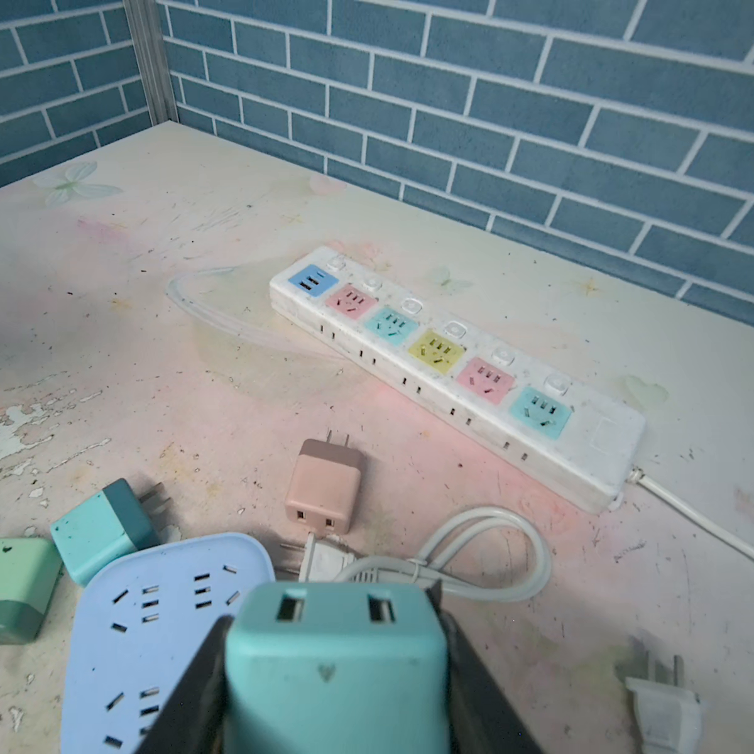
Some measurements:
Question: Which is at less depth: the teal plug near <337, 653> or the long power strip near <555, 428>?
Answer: teal plug

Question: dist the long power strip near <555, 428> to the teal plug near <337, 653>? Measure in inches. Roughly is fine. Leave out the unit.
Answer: 11

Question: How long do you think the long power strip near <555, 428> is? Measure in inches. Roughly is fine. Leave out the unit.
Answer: 12

